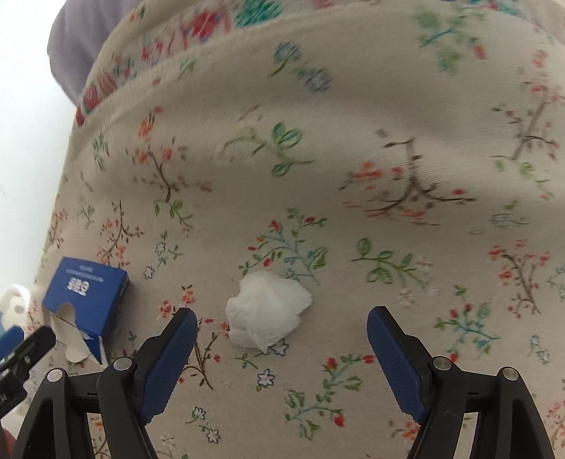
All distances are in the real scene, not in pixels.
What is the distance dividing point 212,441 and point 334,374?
0.252ft

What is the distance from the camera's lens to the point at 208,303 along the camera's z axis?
13.0 centimetres

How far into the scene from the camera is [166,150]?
103 millimetres

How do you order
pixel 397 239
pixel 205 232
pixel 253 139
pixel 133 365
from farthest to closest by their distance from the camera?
1. pixel 205 232
2. pixel 397 239
3. pixel 253 139
4. pixel 133 365

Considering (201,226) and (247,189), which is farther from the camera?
(201,226)

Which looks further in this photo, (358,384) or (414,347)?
(358,384)

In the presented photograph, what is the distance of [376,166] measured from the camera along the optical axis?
8.2 centimetres

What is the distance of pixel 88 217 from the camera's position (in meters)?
0.176

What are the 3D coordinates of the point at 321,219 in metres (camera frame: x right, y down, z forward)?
(0.016, -0.008, 0.110)

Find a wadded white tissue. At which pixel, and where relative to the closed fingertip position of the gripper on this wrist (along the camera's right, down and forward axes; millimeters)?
(268,314), offset (-9, 0, -17)

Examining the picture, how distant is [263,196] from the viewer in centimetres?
10.6

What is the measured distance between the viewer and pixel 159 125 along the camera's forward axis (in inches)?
3.81

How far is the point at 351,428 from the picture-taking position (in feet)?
0.298

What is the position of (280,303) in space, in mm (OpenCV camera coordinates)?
(-2, 31, 114)

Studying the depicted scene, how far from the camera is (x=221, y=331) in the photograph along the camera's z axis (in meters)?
0.123

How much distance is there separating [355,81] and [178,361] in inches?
4.72

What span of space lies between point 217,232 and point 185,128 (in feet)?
0.206

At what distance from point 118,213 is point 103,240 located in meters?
0.027
